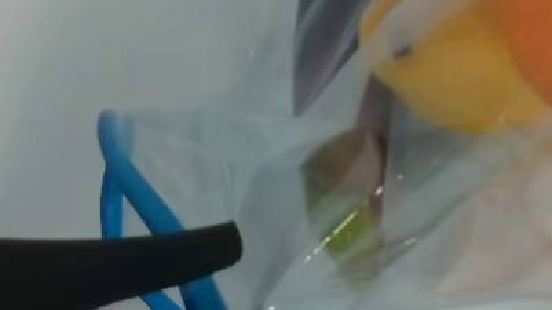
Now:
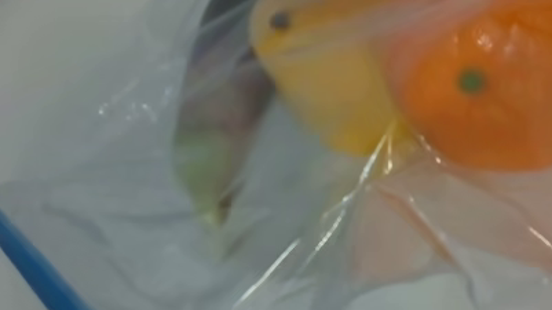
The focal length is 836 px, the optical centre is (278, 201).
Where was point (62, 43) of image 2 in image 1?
out of view
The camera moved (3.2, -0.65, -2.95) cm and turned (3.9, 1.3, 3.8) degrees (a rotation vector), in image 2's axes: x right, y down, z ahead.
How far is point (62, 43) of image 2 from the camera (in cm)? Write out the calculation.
Same point in image 1: out of view, so can't triangulate
Depth ~ 54.7 cm
